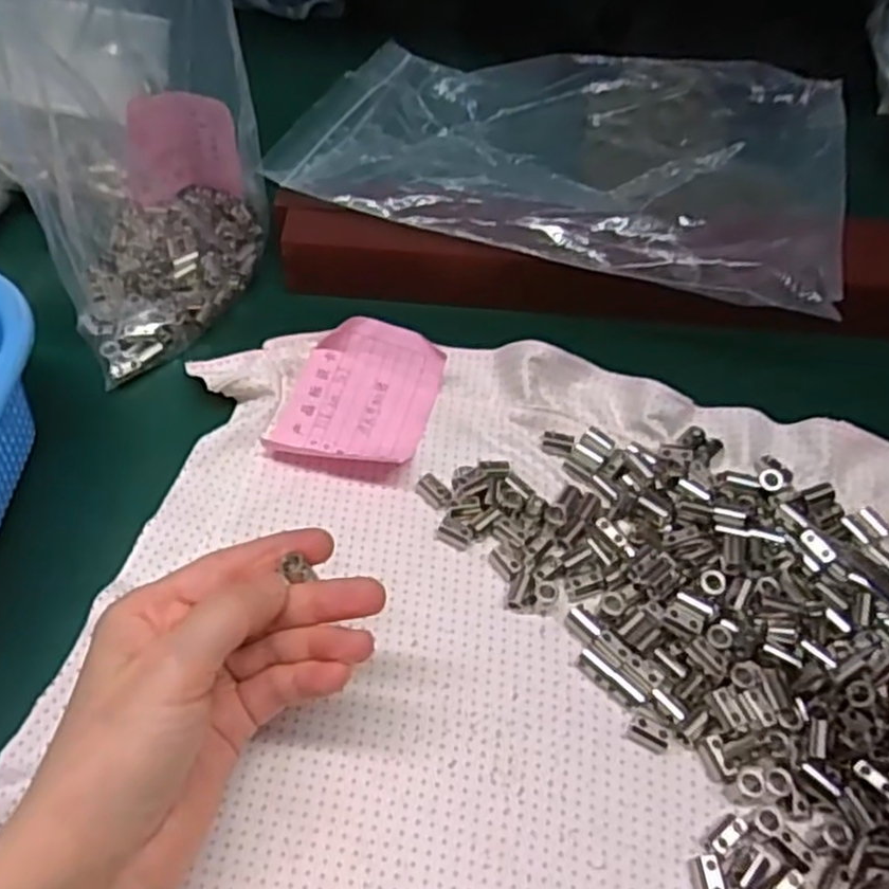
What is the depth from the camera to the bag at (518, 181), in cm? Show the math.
Opposite edges: (266, 153), (841, 266)
True span across the line of sight ≈ 33.5 cm
Span in the image = √((841 − 266)² + (266 − 153)²) = 586 px
Focal length ≈ 790 px
Distance = focal length × true span ÷ span in the image = 790 × 33.5 ÷ 586 = 45.2 cm
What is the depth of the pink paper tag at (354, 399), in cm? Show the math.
Opposite edges: (385, 322), (331, 459)
True span across the line of sight ≈ 7.0 cm
Span in the image = √((385 − 331)² + (459 − 322)²) = 147 px
Distance = focal length × true span ÷ span in the image = 790 × 7.0 ÷ 147 = 37.6 cm
